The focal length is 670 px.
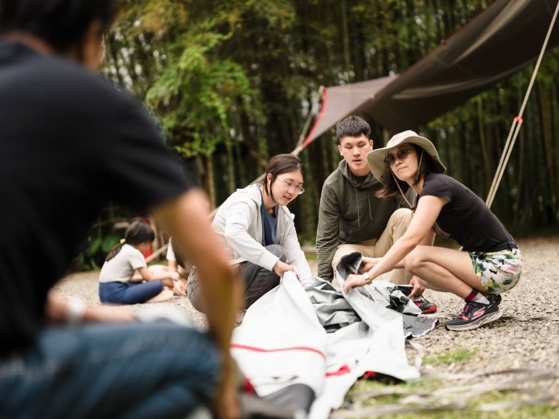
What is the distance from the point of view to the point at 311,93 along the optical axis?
9.69 metres

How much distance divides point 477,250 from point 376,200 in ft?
2.73

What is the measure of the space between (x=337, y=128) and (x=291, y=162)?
0.88 metres

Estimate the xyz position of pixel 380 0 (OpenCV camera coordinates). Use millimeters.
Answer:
(1373, -2833, 9082)

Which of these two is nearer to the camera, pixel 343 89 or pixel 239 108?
pixel 343 89

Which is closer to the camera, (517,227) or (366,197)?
(366,197)

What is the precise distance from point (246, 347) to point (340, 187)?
165 cm

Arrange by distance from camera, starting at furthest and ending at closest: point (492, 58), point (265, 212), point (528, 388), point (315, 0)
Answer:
point (315, 0) → point (492, 58) → point (265, 212) → point (528, 388)

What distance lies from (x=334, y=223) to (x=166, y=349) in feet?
9.33

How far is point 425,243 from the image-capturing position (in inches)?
133

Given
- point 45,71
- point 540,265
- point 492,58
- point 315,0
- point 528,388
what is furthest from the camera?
point 315,0

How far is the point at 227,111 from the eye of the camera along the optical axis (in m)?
9.41

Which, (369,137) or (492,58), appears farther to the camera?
(492,58)

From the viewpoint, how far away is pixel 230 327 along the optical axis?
1130 mm

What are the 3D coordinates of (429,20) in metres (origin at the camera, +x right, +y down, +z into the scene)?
(2.14, -2.69, 9.56)

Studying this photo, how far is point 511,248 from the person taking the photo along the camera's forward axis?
3.05 m

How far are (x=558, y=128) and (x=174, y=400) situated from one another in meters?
10.2

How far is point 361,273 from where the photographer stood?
3.10 m

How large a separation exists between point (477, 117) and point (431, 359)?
7.86 metres

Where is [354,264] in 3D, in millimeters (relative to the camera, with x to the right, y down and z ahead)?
(347, 257, 3128)

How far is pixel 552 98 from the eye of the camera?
32.5 ft

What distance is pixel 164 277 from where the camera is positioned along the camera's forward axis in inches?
217

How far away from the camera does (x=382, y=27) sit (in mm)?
9315
